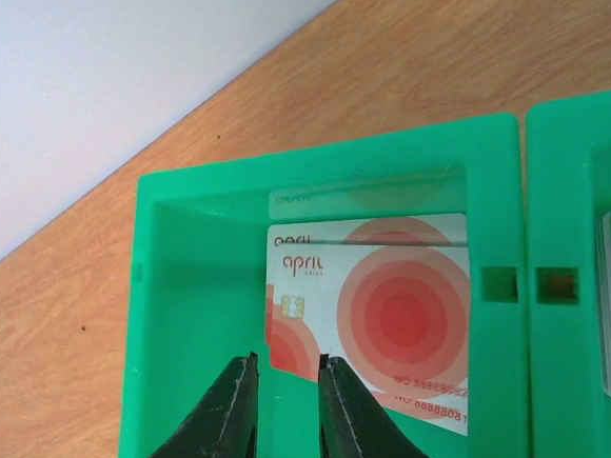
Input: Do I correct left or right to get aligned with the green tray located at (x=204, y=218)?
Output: left
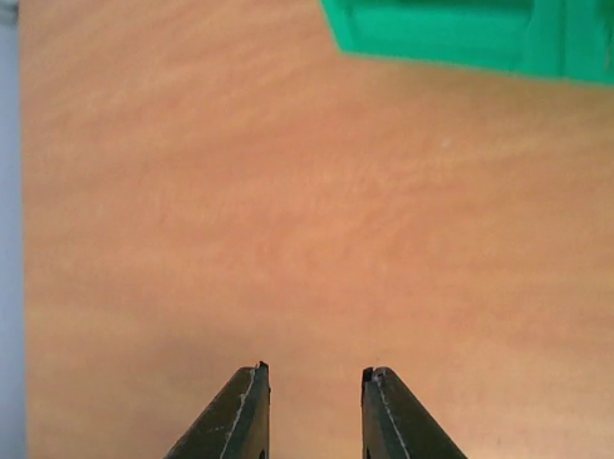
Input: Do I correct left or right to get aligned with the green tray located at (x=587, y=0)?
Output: right
